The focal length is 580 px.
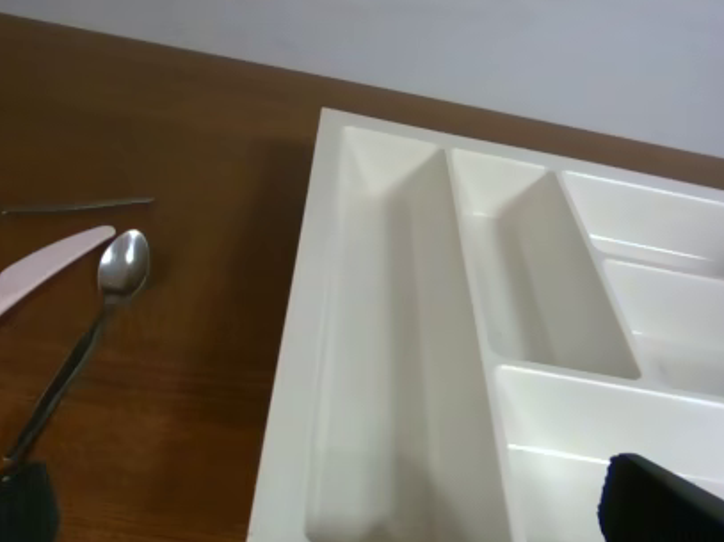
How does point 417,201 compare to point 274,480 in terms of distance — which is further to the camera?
point 417,201

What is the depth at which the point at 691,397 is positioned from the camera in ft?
0.89

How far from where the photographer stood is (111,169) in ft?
1.28

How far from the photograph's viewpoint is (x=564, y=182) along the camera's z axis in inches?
16.36

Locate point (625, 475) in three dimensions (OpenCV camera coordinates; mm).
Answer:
(41, 32, 90)

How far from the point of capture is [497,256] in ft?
1.35

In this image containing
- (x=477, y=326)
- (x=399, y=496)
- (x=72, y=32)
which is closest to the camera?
(x=399, y=496)

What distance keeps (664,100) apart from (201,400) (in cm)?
57.5

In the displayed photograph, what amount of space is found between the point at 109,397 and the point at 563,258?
10.84 inches

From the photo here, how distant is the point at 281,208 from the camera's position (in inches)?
15.78

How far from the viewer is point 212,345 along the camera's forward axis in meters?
0.29

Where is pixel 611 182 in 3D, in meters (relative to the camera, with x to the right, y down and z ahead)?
(0.180, -0.064, 0.428)

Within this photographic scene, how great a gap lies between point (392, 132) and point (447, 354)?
0.18 metres

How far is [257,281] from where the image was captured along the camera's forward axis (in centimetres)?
33.9

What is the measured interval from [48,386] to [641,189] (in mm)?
405

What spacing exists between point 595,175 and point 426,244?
0.15m

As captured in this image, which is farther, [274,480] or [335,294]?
[335,294]

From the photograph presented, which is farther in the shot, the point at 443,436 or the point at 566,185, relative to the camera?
the point at 566,185

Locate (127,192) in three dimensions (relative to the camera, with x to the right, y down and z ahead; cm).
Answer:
(-15.6, -5.2, 37.6)

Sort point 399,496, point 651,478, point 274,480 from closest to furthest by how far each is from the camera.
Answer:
point 651,478 < point 274,480 < point 399,496

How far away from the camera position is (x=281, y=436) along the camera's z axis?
20.4cm

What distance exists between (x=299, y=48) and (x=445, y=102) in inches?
6.26

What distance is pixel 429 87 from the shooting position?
1.999 feet
